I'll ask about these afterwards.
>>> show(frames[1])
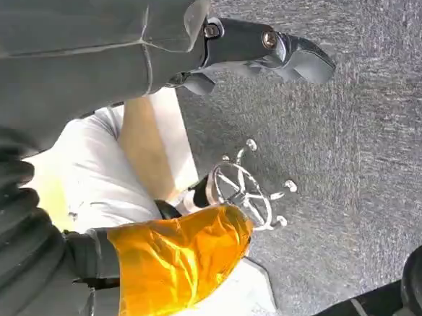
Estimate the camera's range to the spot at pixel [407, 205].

around 0.824m

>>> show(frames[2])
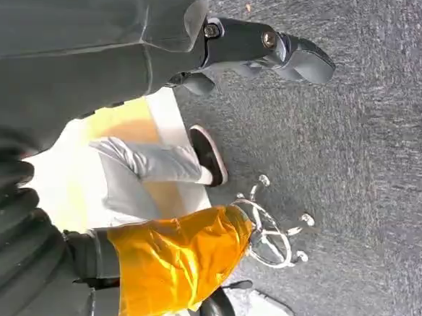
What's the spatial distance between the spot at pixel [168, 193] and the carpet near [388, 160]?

around 1.092m

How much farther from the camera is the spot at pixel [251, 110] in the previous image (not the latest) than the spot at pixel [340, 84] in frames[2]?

0.390m

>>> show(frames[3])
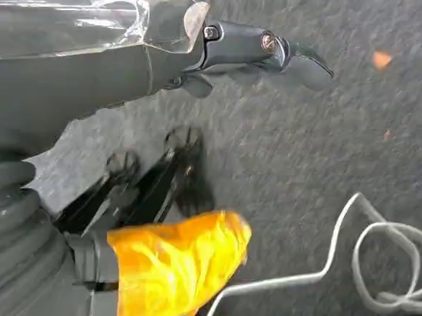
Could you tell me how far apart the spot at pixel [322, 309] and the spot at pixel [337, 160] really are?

around 0.346m

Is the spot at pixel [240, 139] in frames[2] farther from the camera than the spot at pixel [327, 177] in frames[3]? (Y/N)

Y

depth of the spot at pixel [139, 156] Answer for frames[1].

around 1.543m

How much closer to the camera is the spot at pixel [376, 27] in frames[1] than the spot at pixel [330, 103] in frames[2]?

0.165m

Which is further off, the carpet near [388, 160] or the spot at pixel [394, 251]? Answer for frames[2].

the spot at pixel [394, 251]

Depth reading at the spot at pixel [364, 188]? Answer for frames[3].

around 0.643m

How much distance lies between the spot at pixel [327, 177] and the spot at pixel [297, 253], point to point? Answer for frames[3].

around 0.193m

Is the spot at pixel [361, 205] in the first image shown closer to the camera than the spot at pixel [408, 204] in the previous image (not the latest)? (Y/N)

N

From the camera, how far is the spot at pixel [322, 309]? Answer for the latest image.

around 0.688m

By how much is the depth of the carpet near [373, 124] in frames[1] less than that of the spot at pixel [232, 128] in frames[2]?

0.464m

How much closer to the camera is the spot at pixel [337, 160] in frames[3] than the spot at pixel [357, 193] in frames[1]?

0.283m

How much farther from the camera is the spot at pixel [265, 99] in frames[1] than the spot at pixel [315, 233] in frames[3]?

0.390m

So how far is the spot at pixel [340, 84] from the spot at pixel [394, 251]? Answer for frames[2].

around 0.553m

